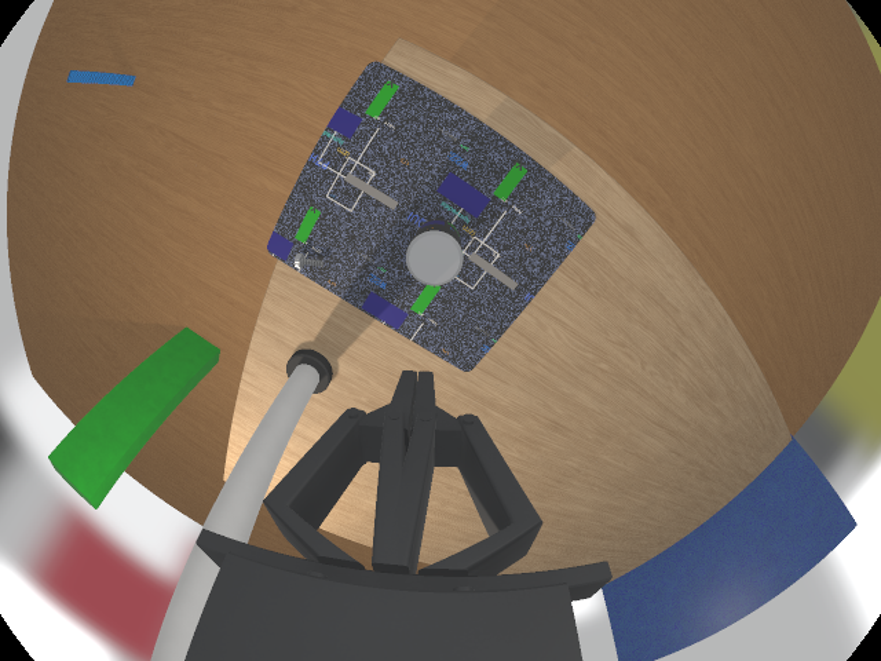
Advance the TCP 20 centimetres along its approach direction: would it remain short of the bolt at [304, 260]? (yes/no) Yes
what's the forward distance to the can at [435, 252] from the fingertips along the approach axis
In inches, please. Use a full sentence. The forward offset of the can at [435, 252] from the gripper's fingertips along the approach axis is 9.5 inches.
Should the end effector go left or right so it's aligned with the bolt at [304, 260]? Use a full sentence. To grasp the bolt at [304, 260], the jaws have to slide left.
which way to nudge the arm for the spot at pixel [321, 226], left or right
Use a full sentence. The lateral correction needed for the spot at pixel [321, 226] is to the left.
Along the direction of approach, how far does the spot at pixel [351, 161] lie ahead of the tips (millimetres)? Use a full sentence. The along-axis distance from the fingertips to the spot at pixel [351, 161] works out to 362 millimetres.
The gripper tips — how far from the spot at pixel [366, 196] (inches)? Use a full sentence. The spot at pixel [366, 196] lies roughly 15.2 inches from the fingertips.
